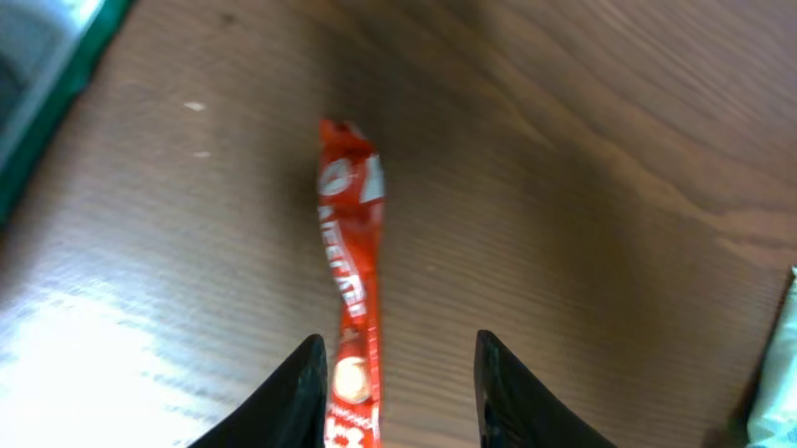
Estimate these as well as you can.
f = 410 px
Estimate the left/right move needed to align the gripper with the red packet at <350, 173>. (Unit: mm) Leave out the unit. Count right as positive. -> -17
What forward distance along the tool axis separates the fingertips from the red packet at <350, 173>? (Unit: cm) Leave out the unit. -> 7.6
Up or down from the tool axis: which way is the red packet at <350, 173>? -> up
